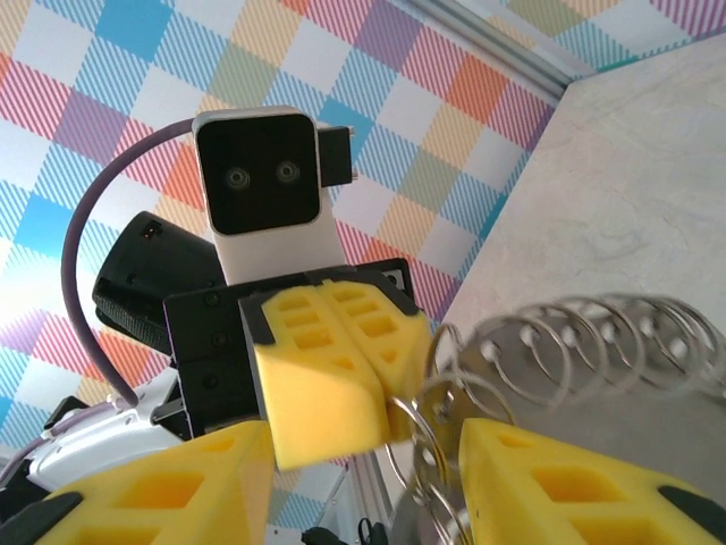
<question>For the surface at [416, 434] and the surface at [234, 164], which is farther from the camera?</question>
<answer>surface at [234, 164]</answer>
<question>Range to the surface at [75, 452]? Give it in m.</question>
<answer>0.339</answer>
<question>Would you say the surface at [111, 504] or the surface at [86, 432] is farther from the camera?</question>
<answer>surface at [86, 432]</answer>
<question>Of the surface at [310, 405] and the surface at [423, 156], which has the smaller depth?</question>
<answer>surface at [310, 405]</answer>
